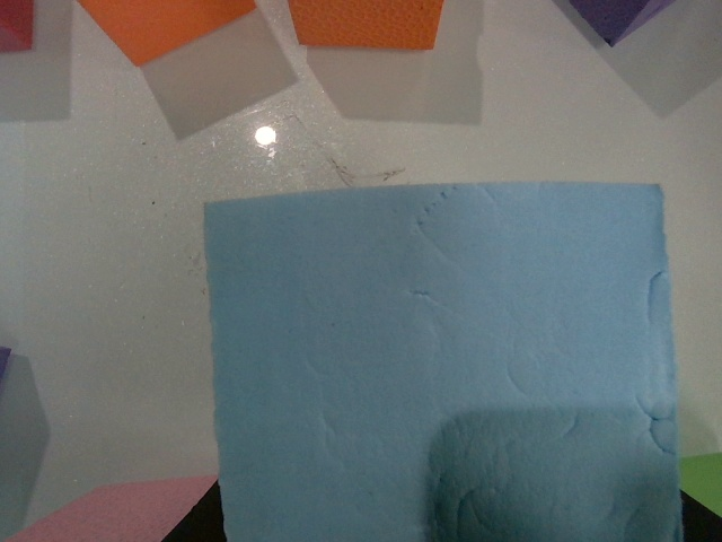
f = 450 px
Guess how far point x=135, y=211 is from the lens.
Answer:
~19.7 cm.
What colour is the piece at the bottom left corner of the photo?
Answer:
Pink
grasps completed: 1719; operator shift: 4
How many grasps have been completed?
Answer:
1719 grasps have been completed.
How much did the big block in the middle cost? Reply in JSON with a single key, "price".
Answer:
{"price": "can't tell from the photo"}
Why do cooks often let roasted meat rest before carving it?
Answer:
Resting lets the juices settle back into the meat, so less runs out when it is cut.
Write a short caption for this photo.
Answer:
A close-up block hides much of a pale, scuffed surface with other colourful pieces around the edges.
